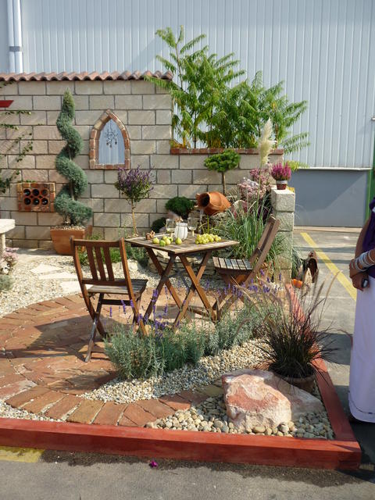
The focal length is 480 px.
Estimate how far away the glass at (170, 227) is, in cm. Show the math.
Endpoints: (171, 218), (169, 235)
Real size ≈ 16.0 cm
Size in the image = √((171 − 169)² + (235 − 218)²) = 17 px
Depth = focal length × real size ÷ size in the image = 480 × 16.0 ÷ 17 = 451.8 cm
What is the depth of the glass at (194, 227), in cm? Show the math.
Endpoints: (193, 216), (193, 236)
Real size ≈ 16.6 cm
Size in the image = 236 − 216 = 20 px
Depth = focal length × real size ÷ size in the image = 480 × 16.6 ÷ 20 = 398.4 cm
